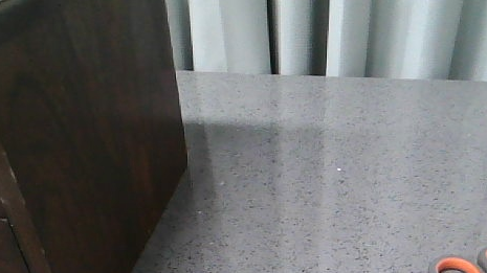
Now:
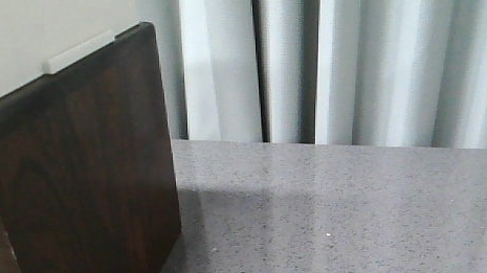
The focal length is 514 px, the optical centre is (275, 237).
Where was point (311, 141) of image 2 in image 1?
[322, 74]
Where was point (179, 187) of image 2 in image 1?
[185, 120]
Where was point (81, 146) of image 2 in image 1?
[80, 65]
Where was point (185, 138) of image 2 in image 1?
[190, 69]
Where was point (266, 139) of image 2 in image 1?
[275, 71]
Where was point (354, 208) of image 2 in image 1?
[366, 143]
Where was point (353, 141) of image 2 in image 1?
[366, 74]
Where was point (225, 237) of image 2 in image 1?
[233, 172]
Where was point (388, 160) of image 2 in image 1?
[402, 93]
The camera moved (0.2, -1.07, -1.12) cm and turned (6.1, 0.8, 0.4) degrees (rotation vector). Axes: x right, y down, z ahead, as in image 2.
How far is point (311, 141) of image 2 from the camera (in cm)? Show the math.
In image 1: (322, 74)
Lens distortion: small
With the camera's turn undone = (322, 74) rotated by (-6.1, -0.8, -0.4) degrees = (313, 132)
Parallax in y = 132 - 141 = -9 px, too small to triangulate
Estimated depth ≈ 75.4 cm
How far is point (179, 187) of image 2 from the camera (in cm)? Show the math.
In image 1: (185, 120)
Lens distortion: small
With the camera's turn undone = (185, 120) rotated by (-6.1, -0.8, -0.4) degrees = (179, 177)
Parallax in y = 177 - 187 = -10 px
Pixels from centre = 177 - 237 = -60 px
Depth = (focal length × move down - pixels from centre × move ahead) / parallax = (514 × (-1.07) - (-60) × (-1.12)) / (-10) = (-549.98 - 67.2) / (-10) = -617.18 / (-10) = 61.7 cm
